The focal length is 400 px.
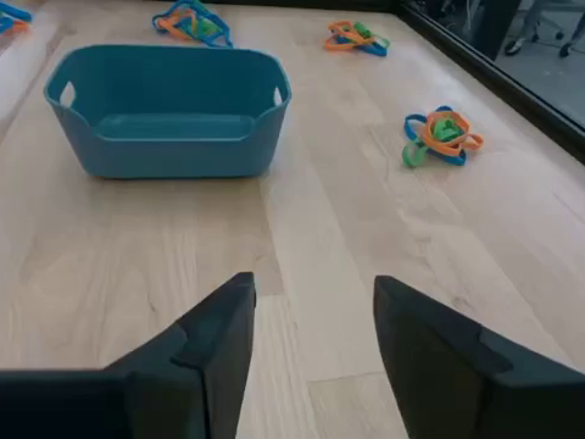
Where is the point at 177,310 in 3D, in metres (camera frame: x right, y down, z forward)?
(-0.060, 0.047, 0.203)

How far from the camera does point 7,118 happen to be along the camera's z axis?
313 millimetres

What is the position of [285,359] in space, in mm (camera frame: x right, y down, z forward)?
(-3, 68, 191)

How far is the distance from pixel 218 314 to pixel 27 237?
20.6 cm

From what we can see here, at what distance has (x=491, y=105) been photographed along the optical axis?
439 mm

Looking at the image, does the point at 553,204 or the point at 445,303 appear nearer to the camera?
the point at 445,303

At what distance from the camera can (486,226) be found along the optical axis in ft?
0.933

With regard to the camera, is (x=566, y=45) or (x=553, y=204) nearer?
(x=553, y=204)

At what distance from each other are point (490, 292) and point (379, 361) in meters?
0.091

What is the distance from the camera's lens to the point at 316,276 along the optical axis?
231 millimetres

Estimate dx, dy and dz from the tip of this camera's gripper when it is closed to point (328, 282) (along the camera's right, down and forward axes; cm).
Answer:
(1.4, 1.7, 12.0)

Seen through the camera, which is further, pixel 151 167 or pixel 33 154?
pixel 33 154

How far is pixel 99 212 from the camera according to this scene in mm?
248

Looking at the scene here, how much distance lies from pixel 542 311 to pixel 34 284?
11.20 inches

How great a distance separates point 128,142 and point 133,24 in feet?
1.154

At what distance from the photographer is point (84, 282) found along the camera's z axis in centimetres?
20.9

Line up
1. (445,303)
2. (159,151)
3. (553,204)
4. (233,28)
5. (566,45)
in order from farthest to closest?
(566,45)
(233,28)
(553,204)
(159,151)
(445,303)

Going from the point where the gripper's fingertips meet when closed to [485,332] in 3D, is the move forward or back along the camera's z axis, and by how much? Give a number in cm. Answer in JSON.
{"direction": "back", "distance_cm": 3.5}

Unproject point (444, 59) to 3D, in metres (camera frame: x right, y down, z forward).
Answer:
(0.205, -0.217, 0.539)

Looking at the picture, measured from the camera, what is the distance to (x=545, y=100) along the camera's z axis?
41.9 centimetres

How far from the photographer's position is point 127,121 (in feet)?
1.057

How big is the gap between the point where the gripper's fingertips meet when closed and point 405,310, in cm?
3.0

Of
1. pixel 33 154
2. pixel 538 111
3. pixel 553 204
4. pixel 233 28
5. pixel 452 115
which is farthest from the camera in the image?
pixel 233 28

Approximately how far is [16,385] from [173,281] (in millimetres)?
189

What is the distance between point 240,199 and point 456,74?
36.8 centimetres

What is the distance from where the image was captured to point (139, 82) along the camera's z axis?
1.024 ft

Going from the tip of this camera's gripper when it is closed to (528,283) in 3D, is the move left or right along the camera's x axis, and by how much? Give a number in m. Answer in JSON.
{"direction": "right", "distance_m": 0.139}
